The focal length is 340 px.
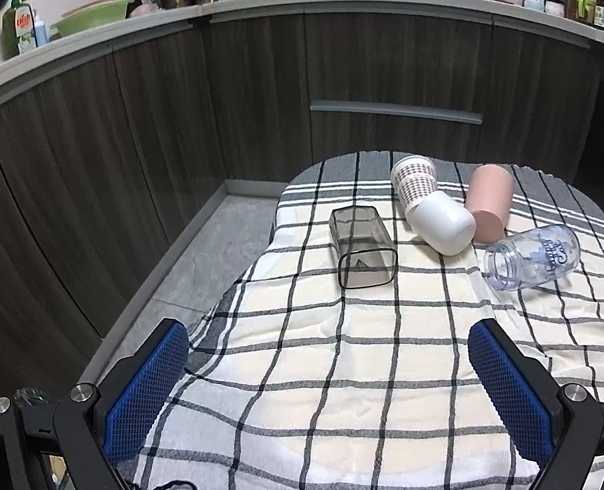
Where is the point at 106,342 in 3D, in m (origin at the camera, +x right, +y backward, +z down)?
(-0.562, -0.825, 0.283)

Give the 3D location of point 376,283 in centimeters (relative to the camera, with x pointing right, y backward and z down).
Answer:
(8.7, -39.1, 4.5)

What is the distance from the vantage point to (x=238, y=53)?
3.413 feet

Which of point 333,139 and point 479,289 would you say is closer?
point 479,289

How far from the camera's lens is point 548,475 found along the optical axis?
0.131 ft

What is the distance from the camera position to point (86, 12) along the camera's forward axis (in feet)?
2.491

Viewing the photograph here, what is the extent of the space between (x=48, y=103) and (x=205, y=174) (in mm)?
747

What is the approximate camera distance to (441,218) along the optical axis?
396 mm

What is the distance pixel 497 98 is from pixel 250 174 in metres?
0.991

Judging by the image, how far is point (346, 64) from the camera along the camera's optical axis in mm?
975

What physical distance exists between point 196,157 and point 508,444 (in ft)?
3.996

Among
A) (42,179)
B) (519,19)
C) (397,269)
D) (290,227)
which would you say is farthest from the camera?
(519,19)

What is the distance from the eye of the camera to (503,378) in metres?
0.079

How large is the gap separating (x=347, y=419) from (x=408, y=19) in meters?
1.036

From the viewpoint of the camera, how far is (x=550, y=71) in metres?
0.757

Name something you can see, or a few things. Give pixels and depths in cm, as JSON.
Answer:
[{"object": "checked cloth", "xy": [360, 375], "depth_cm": 30.1}, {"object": "pink cup", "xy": [487, 202], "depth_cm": 40.2}, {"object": "dotted paper cup", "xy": [412, 181], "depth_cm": 45.5}, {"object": "smoky square tumbler", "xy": [363, 247], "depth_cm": 36.6}, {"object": "white cup", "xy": [443, 224], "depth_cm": 39.3}]

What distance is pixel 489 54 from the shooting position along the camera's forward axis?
80.7 centimetres

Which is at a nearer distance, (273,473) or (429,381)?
(273,473)
